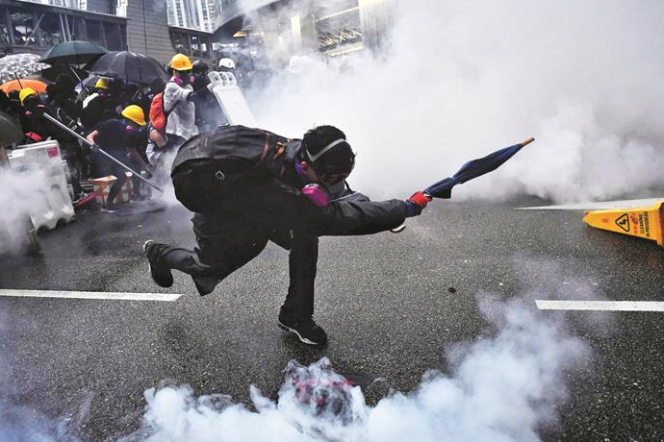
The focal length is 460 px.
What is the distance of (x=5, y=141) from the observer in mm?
4650

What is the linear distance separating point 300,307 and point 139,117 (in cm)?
525

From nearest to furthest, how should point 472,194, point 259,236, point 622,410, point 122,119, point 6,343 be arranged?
point 622,410
point 259,236
point 6,343
point 472,194
point 122,119

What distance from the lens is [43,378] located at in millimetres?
2569

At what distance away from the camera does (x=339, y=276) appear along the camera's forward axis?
11.9 ft

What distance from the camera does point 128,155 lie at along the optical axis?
273 inches

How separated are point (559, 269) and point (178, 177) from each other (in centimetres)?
274

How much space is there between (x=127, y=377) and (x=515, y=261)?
2.79 m

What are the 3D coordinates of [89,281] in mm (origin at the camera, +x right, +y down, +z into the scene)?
(-2070, 512, 3955)

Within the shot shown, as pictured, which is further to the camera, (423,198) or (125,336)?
(125,336)

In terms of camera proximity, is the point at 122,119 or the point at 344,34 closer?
the point at 122,119

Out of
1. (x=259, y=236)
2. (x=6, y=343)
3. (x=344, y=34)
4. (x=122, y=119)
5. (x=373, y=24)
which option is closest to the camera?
(x=259, y=236)

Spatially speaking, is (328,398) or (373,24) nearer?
(328,398)

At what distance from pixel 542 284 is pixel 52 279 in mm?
3998

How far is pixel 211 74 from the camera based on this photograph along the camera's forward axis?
7.48 m

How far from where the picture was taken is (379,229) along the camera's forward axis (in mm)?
2272

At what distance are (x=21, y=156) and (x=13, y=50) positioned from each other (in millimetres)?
18922

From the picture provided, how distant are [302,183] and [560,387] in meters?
1.51

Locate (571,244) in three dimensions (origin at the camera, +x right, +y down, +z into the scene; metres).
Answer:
(1.97, 0.19, 3.84)

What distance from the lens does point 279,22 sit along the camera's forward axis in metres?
25.7

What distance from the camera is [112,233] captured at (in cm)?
539

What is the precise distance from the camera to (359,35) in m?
15.7

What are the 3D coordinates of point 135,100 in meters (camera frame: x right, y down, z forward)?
(-3.44, -2.11, 8.06)
